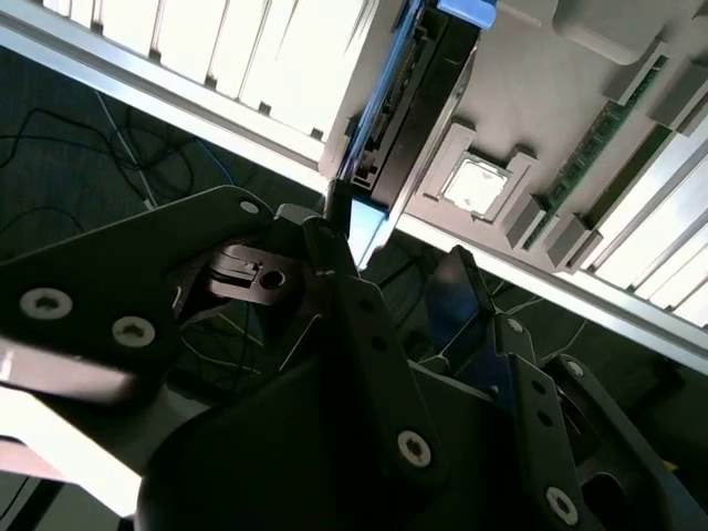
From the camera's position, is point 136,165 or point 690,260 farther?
point 136,165

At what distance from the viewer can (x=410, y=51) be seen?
136 mm

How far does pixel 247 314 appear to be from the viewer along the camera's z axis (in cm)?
141.4

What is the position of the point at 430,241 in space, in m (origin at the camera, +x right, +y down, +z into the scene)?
(0.062, -0.017, 0.344)

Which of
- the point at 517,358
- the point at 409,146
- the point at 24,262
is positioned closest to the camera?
the point at 24,262

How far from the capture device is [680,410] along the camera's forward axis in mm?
1334

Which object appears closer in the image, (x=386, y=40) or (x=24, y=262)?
(x=24, y=262)

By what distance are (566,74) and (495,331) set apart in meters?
0.222

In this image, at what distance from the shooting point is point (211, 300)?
0.101 metres

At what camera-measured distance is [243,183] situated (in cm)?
119.0

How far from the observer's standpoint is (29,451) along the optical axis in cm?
6.8

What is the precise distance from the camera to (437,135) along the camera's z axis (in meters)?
0.155

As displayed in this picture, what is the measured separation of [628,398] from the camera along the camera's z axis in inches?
57.22

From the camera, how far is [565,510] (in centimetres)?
6.8

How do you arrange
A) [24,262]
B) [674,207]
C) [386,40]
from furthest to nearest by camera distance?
[674,207] → [386,40] → [24,262]

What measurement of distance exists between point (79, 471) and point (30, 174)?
1.467 metres

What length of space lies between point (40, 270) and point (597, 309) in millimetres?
391

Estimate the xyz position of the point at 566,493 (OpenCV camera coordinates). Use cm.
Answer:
(3.5, 3.8, 7.1)

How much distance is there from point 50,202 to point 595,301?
1417mm

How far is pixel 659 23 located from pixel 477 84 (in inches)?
5.65

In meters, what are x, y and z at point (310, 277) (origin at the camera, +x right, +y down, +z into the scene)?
(-0.010, 0.003, 0.101)

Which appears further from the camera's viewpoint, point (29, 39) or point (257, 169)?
point (257, 169)

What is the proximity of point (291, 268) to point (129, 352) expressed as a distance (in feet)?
0.167
